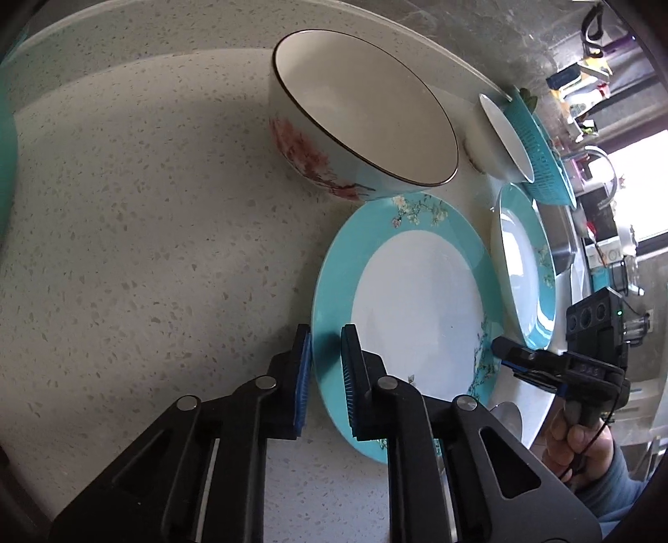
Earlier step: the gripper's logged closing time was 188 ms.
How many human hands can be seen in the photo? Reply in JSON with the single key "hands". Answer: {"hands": 1}
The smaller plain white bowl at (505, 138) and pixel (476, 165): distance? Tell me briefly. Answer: About 3.1 in apart.
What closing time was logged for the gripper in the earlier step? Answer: The logged closing time was 188 ms.
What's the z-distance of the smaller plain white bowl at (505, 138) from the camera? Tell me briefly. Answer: Estimated at 9.3 in.
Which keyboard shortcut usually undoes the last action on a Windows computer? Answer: Ctrl+Z
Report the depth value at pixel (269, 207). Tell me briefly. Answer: Its depth is about 5.0 in.
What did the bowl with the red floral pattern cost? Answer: Can't tell from the photo.
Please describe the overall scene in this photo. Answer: A speckled, light-coloured kitchen counter is seen at a tilted angle, with bowls and turquoise-rimmed plates set out on it. Black gripper jaws reach in from the bottom edge, and a person's hand holds another black device on the right. A sink area and a bright window are in the background.
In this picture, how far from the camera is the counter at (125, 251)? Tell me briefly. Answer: Around 3.5 in.
